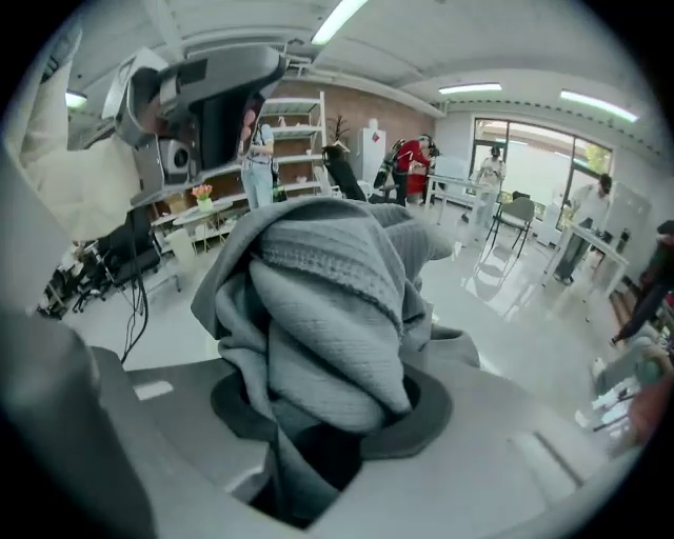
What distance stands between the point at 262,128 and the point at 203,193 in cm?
89.0

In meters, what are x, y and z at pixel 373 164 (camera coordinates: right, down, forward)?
(0.745, -1.919, 2.699)

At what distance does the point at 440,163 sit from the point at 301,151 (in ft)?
7.731

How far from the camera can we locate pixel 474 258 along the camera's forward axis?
1536mm

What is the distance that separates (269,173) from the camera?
4.690 feet

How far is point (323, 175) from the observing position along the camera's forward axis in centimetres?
184.9

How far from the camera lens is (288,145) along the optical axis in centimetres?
244.7

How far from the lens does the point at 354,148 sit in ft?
8.659

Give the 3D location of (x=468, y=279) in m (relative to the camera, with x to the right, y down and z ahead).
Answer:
(1.281, 0.133, 1.263)

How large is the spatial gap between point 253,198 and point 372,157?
2291mm

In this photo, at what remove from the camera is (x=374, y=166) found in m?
2.741

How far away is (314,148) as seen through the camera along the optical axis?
260.3cm

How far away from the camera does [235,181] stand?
221.9cm
